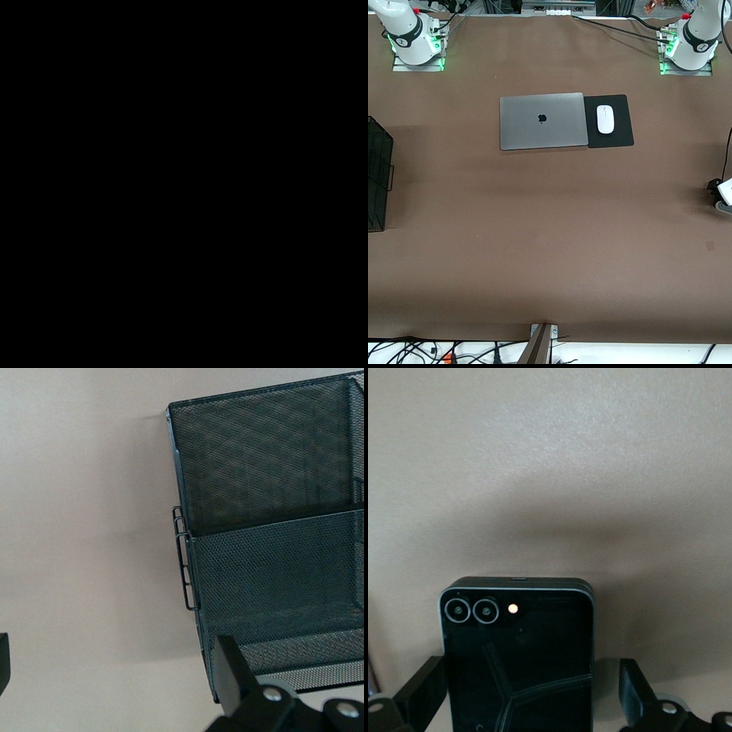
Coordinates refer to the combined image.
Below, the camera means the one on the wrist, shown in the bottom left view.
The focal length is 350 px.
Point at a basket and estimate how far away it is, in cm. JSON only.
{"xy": [280, 570], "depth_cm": 50.7}
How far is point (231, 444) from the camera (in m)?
0.47
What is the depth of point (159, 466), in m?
0.48
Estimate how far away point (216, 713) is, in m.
0.57
